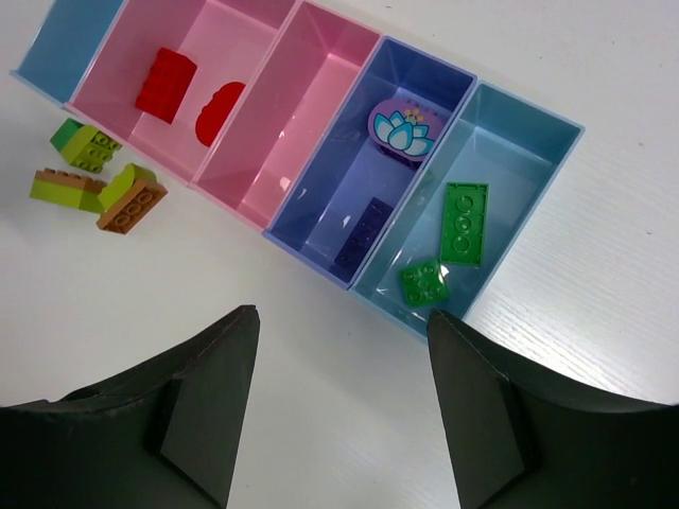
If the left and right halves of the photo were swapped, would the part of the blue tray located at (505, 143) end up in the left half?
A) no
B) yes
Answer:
B
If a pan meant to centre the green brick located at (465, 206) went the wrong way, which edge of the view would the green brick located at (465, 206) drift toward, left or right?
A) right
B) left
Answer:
A
